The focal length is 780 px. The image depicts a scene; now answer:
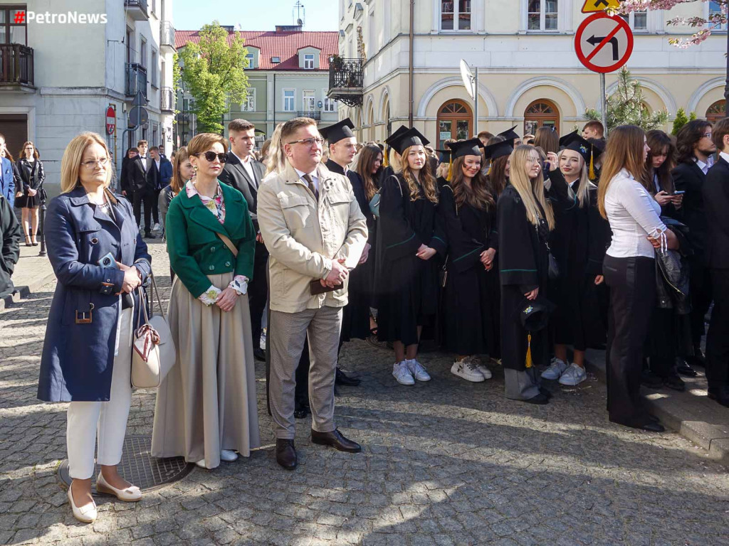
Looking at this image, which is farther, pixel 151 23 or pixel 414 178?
pixel 151 23

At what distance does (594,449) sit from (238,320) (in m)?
2.52

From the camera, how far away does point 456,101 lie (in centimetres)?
2953

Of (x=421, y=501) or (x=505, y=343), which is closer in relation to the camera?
(x=421, y=501)

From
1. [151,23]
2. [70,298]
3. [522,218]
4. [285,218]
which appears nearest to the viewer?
[70,298]

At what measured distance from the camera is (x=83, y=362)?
161 inches

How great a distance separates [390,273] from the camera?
23.1 feet

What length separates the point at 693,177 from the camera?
6.66 m

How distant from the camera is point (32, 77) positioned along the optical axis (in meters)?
27.7

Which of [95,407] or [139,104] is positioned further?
[139,104]

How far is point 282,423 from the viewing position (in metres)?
5.01

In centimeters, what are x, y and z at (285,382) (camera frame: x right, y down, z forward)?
(-51, 70, 505)

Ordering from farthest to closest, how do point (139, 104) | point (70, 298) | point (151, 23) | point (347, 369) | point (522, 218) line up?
1. point (151, 23)
2. point (139, 104)
3. point (347, 369)
4. point (522, 218)
5. point (70, 298)

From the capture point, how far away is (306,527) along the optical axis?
4.07 m

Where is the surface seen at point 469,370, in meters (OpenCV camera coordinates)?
(0.94, 0.88, 7.05)

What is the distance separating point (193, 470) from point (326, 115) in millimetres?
70371

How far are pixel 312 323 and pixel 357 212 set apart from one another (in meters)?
0.81

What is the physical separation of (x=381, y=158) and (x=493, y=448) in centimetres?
317

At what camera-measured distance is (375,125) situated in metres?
33.9

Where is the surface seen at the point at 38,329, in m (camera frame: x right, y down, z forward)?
(-3.69, 0.64, 8.86)

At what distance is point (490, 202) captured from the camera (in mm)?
7074

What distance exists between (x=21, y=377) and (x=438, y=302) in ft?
12.4

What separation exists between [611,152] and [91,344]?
3.83 m
